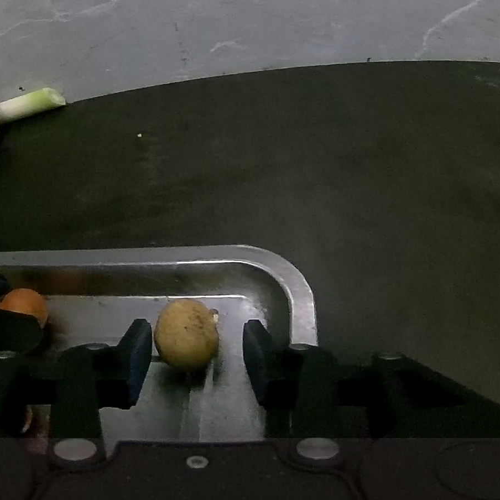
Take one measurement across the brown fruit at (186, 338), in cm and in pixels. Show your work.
Physical span ≈ 3.1 cm
Opposite edges: (186, 298), (186, 374)
Span in the image = 374 − 298 = 76 px
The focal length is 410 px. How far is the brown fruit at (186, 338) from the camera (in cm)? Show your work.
Depth = focal length × physical span ÷ span in the image = 410 × 3.1 ÷ 76 = 16.7 cm
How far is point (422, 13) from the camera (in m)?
0.27
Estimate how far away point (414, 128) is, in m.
0.25
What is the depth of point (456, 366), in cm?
15.0
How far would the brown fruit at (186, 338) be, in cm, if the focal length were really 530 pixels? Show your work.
Depth = focal length × physical span ÷ span in the image = 530 × 3.1 ÷ 76 = 21.6 cm
